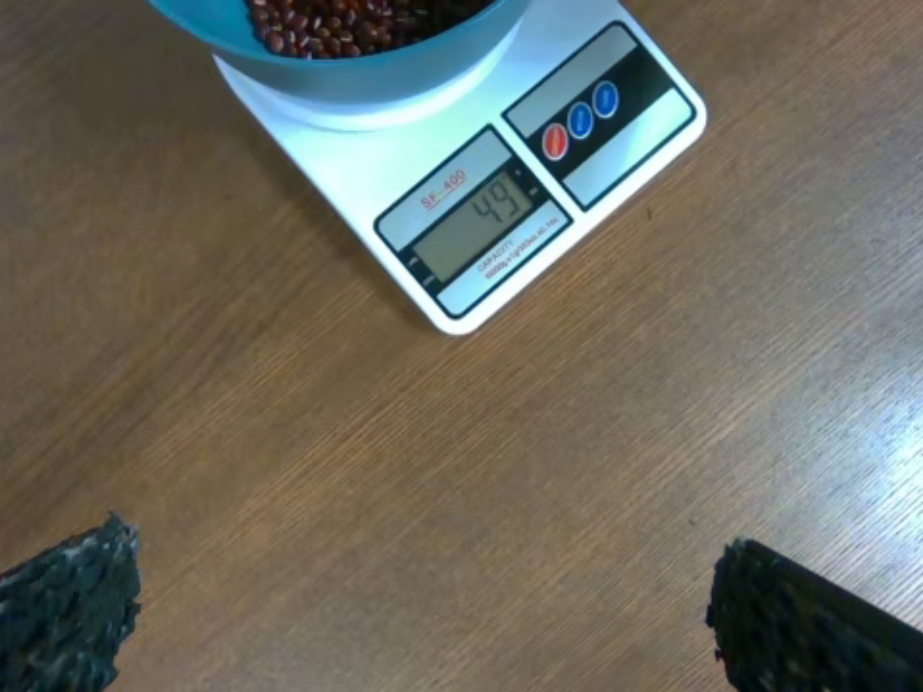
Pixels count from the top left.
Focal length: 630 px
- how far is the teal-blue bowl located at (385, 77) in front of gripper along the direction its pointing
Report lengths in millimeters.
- about 156 mm
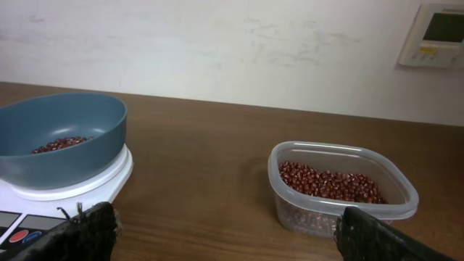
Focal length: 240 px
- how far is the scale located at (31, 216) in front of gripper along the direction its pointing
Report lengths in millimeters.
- about 124 mm
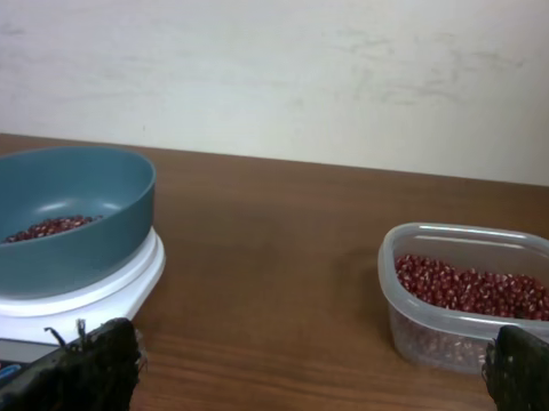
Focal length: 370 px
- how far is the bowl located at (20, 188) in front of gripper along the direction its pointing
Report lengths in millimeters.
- about 245 mm
